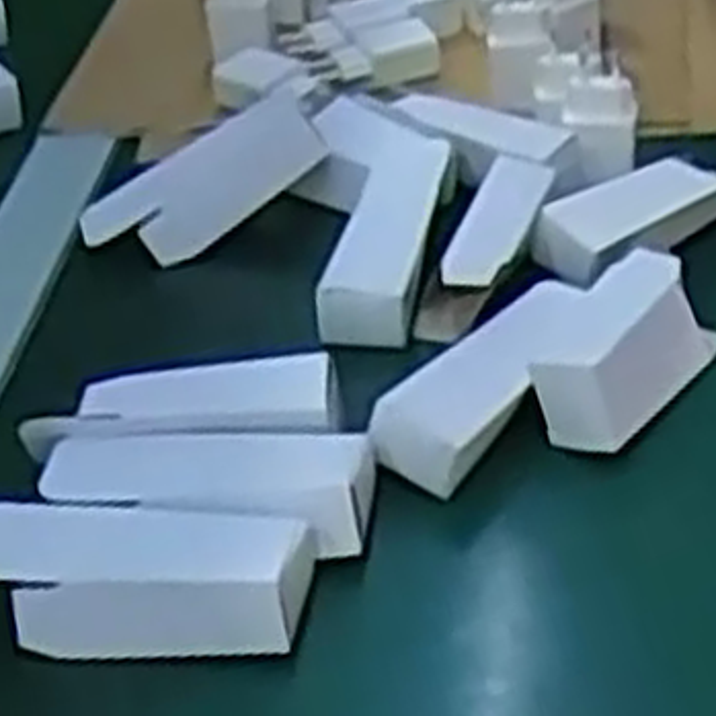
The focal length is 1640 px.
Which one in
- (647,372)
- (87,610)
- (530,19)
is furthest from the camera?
(530,19)

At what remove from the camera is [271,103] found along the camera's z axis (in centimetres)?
90.8

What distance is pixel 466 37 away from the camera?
103.0 cm

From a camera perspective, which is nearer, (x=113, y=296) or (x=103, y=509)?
(x=103, y=509)

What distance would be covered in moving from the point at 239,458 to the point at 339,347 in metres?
0.122

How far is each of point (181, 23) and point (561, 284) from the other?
47.9 centimetres

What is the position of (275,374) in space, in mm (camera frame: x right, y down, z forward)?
(-36, 7, 713)

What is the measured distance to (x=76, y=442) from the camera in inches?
27.77

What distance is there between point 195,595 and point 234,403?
10.4 centimetres

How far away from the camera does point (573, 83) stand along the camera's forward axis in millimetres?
865

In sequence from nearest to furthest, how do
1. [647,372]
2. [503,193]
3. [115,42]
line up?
[647,372]
[503,193]
[115,42]

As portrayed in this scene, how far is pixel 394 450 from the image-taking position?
69.3 centimetres

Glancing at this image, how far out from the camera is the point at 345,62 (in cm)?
99.5

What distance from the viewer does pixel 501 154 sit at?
84.2 cm

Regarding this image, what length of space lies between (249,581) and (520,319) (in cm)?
19.4

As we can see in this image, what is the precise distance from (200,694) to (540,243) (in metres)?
0.281

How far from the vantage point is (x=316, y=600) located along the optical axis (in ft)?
2.188

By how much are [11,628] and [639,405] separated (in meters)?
0.284

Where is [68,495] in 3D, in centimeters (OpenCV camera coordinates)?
(-11.9, 5.6, 68.2)

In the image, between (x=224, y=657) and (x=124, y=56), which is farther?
(x=124, y=56)

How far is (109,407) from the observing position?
713mm

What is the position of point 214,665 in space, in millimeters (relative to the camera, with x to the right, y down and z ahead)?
(-56, 120, 651)

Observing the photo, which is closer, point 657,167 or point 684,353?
point 684,353
